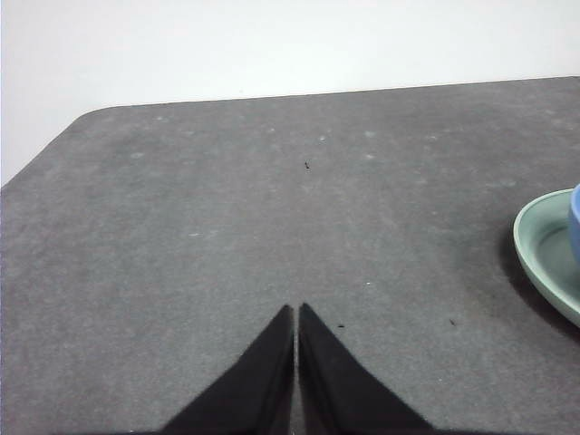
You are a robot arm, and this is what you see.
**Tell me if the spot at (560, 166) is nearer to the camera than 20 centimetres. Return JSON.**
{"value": false}

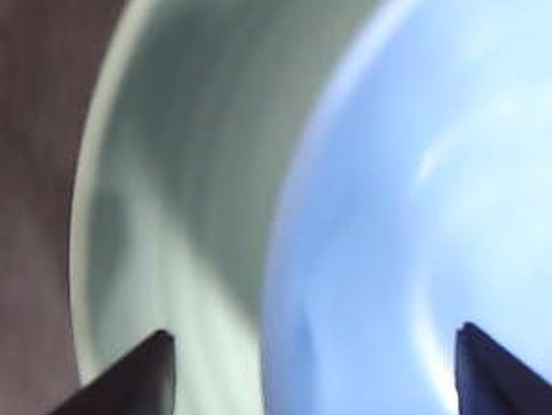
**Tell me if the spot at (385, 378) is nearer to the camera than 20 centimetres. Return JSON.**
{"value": true}

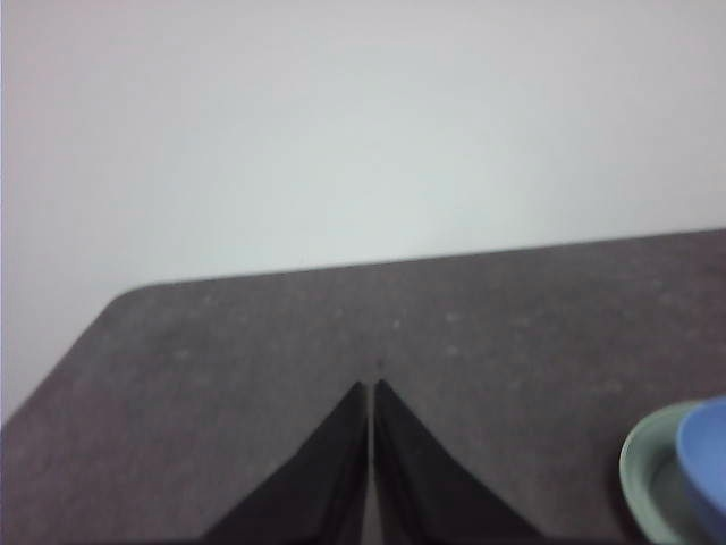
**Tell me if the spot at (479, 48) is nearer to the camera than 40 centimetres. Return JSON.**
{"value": false}

